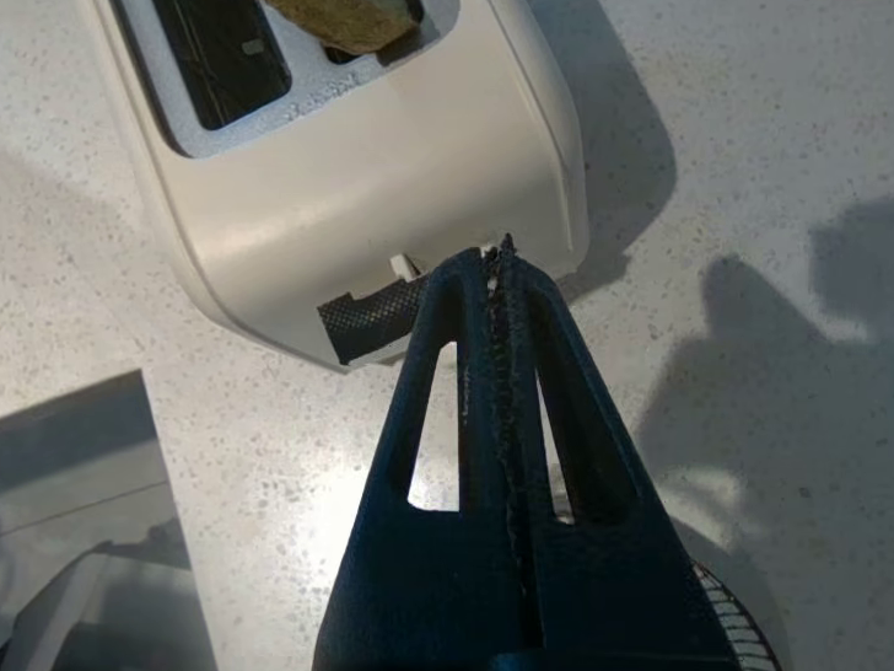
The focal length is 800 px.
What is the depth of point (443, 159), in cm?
21.5
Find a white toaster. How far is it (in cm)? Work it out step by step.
Pixel: (335, 166)
Endpoints: (128, 144), (524, 2)
Apparent span = √((524 − 128)² + (144 − 2)²) = 421 px
Real span ≈ 11.9 cm
Depth = focal length × real span / apparent span = 800 × 11.9 / 421 = 22.6 cm
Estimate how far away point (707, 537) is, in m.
0.332
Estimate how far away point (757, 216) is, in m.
0.350
